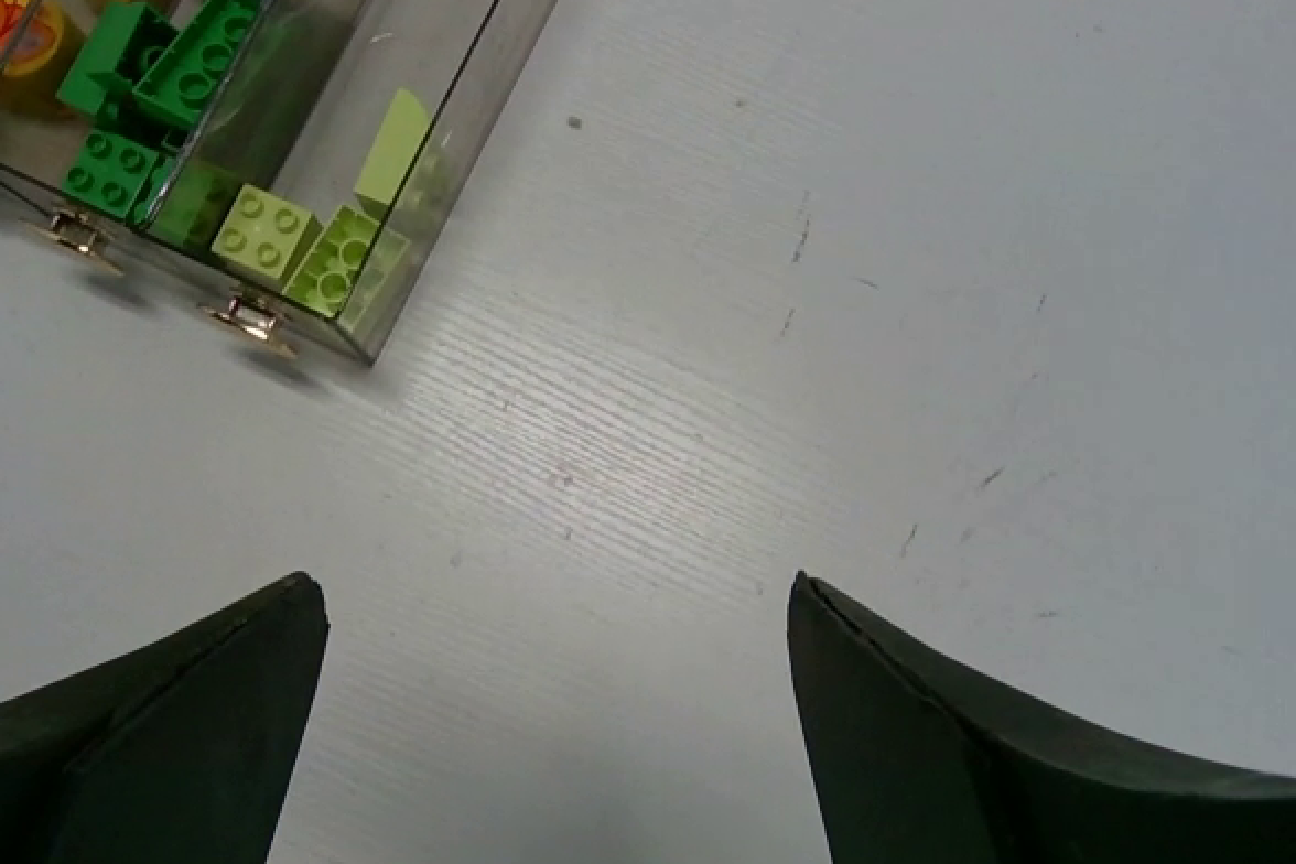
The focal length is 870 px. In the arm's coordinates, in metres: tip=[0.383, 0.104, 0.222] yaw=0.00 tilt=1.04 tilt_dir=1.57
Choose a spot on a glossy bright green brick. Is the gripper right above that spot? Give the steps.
Glossy bright green brick: at (177, 89)
Spot straight below the gripper: (578, 620)
Offset right in the image ~ -0.154 m
Offset up in the image ~ 0.197 m
Image right, in the arm's axes = (cos(yaw), sin(yaw)) = (cos(0.00), sin(0.00)) = (1.000, 0.000)
Image up, in the arm's axes = (-sin(yaw), cos(yaw)) = (0.000, 1.000)
Move = offset right * image right + offset up * image up = -0.154 * (1.000, 0.000) + 0.197 * (0.000, 1.000) = (-0.154, 0.197) m
Target = tip + move = (0.383, 0.104) + (-0.154, 0.197) = (0.229, 0.301) m
Length of the move = sqrt((-0.154)**2 + 0.197**2) = 0.250 m
Lined up (within 0.02 m)? 0.250 >= 0.02, so no
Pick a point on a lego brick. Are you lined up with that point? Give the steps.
Lego brick: at (265, 239)
Spot straight below the gripper: (578, 620)
Offset right in the image ~ -0.127 m
Offset up in the image ~ 0.150 m
Image right, in the arm's axes = (cos(yaw), sin(yaw)) = (cos(0.00), sin(0.00)) = (1.000, 0.000)
Image up, in the arm's axes = (-sin(yaw), cos(yaw)) = (0.000, 1.000)
Move = offset right * image right + offset up * image up = -0.127 * (1.000, 0.000) + 0.150 * (0.000, 1.000) = (-0.127, 0.150) m
Target = tip + move = (0.383, 0.104) + (-0.127, 0.150) = (0.256, 0.254) m
Length of the move = sqrt((-0.127)**2 + 0.150**2) = 0.197 m
Lined up (within 0.02 m)? 0.197 >= 0.02, so no
